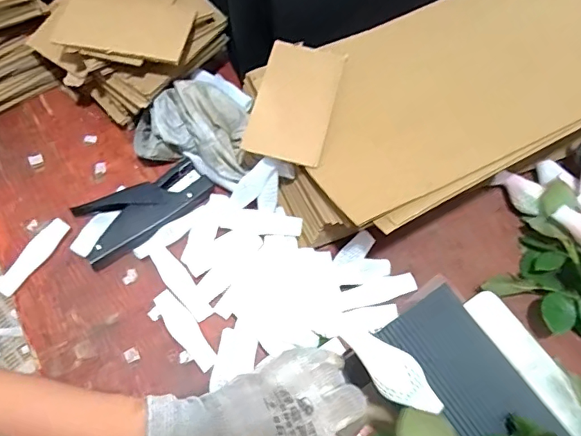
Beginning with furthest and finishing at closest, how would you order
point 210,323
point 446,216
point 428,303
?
point 446,216, point 210,323, point 428,303

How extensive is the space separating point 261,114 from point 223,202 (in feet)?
0.363

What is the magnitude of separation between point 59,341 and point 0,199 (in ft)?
0.616

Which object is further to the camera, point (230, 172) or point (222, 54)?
point (222, 54)

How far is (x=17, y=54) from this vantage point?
591mm

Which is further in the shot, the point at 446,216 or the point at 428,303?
the point at 446,216

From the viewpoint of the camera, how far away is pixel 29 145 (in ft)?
1.995

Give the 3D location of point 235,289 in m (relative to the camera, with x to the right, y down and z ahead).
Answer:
(-0.058, 0.075, 0.529)

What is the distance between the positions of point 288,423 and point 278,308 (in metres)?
0.218

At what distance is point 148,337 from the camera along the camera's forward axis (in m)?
0.515

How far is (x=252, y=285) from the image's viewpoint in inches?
20.85

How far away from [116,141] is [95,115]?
0.167 feet

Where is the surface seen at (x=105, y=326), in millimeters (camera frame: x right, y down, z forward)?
(-191, 112, 515)

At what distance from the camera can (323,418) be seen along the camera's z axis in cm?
31.9

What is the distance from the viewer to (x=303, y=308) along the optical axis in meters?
0.526

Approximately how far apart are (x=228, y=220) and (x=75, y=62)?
24.8cm

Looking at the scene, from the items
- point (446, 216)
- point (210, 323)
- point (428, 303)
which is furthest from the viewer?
point (446, 216)

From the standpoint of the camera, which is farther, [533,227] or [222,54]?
[222,54]

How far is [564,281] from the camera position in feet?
1.789

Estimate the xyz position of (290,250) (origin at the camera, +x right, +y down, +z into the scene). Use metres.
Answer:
(0.000, 0.035, 0.542)

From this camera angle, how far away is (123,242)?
541mm

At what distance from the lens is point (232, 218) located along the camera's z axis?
1.811ft

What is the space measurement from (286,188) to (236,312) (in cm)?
14.8
